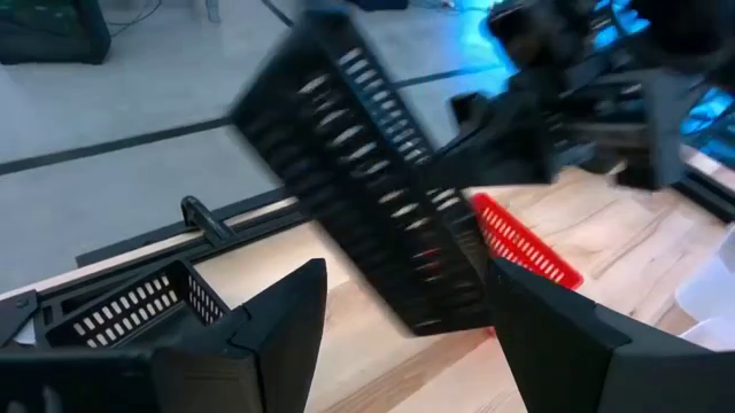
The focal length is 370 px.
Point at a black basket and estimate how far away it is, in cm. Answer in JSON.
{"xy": [323, 118], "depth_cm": 14.3}
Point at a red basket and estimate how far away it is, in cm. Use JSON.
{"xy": [513, 242], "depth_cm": 44.5}
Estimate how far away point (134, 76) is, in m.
2.076
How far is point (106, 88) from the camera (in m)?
1.960
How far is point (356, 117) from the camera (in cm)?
14.2
